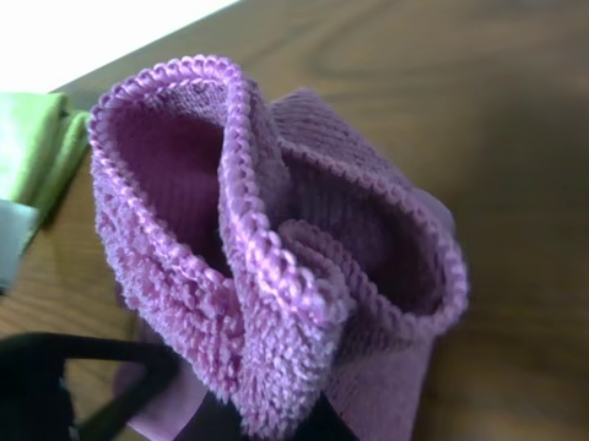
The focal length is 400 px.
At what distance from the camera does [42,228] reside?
376mm

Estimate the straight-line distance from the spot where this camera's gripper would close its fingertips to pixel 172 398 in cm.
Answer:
14.1

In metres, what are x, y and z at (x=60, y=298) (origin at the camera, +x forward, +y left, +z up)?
(0.311, 0.193, -0.065)

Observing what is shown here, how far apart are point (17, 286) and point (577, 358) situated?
0.419 metres

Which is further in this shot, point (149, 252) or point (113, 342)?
point (113, 342)

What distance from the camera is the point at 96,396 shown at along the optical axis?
0.247 meters

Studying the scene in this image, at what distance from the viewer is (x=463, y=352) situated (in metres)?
0.158

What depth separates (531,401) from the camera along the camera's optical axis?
143 millimetres

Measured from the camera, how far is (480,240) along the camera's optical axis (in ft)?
0.562

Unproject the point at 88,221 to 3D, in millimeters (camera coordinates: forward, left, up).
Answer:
(334, 181, -1)

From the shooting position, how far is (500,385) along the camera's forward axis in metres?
0.149

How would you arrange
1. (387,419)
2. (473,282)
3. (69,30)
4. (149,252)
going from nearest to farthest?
(149,252)
(387,419)
(473,282)
(69,30)

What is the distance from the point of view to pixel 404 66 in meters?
0.228

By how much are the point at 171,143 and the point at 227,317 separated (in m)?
0.051

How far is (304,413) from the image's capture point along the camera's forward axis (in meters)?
0.065

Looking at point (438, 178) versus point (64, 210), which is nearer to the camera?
point (438, 178)

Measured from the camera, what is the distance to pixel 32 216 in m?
0.175

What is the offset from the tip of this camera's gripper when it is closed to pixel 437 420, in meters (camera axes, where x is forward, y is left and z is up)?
(0.059, -0.062, -0.040)

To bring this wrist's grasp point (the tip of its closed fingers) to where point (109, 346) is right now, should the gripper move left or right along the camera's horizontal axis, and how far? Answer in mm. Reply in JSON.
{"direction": "left", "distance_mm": 82}

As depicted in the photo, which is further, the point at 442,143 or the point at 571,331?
the point at 442,143

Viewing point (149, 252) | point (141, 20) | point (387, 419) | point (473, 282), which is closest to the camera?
point (149, 252)

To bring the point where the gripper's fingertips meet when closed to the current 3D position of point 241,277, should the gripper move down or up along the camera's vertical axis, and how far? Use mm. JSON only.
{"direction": "up", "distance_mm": 24}

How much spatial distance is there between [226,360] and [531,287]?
0.130 meters

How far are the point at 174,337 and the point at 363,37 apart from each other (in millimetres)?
231

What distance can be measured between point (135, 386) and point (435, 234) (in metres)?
0.181

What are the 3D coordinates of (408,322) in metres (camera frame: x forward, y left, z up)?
(0.077, -0.021, -0.019)

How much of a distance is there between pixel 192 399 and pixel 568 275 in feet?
0.586
